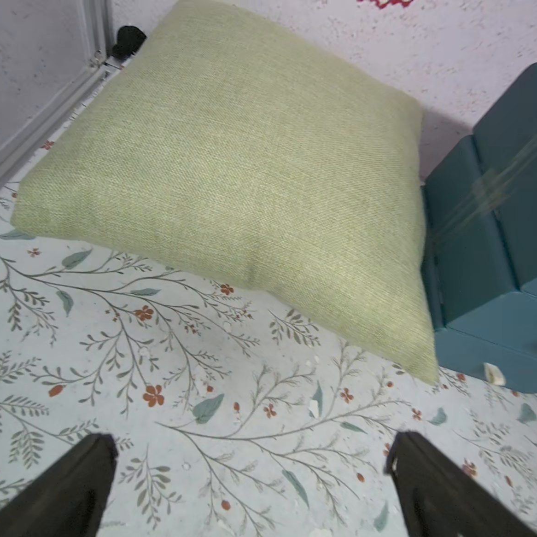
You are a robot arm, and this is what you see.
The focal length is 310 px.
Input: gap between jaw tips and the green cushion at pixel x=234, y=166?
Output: 19.6 cm
